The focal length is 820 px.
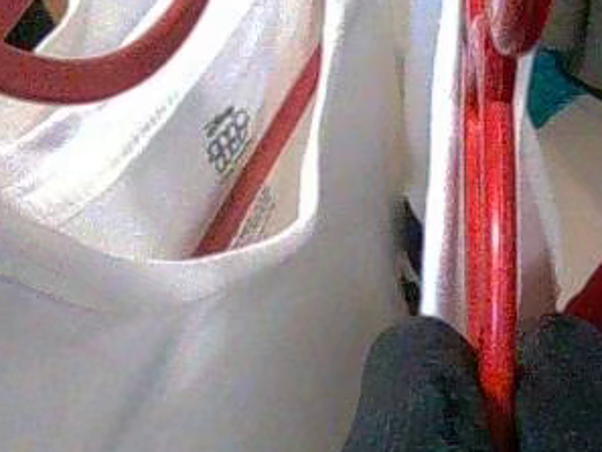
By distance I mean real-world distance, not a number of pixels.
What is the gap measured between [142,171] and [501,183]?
131 mm

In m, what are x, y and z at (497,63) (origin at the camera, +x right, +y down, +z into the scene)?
(0.023, -0.019, 0.094)

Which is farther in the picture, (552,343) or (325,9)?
(325,9)

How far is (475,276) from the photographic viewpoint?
94mm

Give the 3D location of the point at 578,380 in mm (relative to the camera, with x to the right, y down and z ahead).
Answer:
(26, 15, 74)

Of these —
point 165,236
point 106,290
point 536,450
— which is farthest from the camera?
point 165,236

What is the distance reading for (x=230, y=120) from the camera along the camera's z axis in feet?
0.781

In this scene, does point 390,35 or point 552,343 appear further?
point 390,35

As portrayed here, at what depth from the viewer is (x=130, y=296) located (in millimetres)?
168

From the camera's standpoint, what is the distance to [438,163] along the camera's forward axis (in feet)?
0.378

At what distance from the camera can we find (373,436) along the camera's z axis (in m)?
0.070

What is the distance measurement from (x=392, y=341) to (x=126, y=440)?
107mm

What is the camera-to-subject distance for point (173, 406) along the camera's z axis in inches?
7.46

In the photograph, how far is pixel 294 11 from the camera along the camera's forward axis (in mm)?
255

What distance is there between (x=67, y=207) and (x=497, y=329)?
0.416ft

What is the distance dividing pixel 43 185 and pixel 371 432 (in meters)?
0.137

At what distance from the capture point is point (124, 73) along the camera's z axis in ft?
0.582
